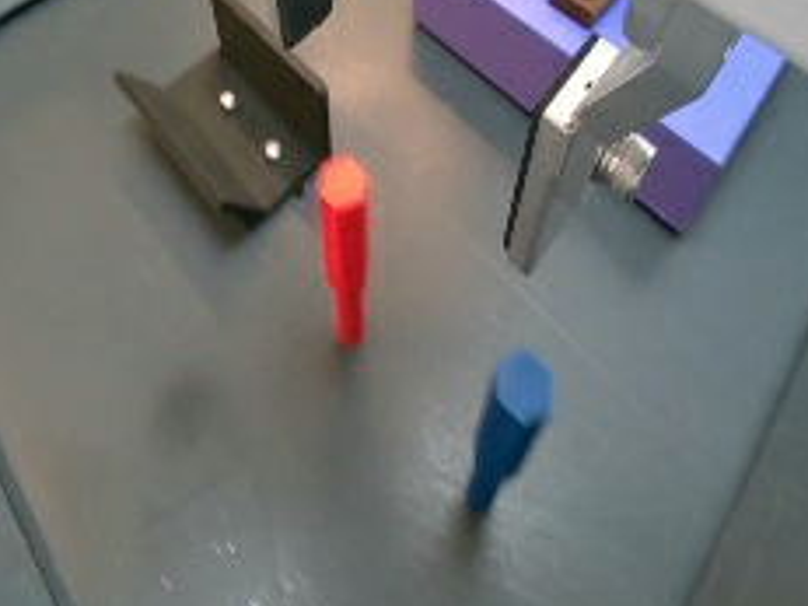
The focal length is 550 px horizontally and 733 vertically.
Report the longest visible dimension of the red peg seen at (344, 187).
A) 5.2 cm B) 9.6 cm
B
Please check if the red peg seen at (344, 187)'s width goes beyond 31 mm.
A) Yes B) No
B
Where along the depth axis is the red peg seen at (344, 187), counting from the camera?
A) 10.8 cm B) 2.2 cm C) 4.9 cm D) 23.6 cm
D
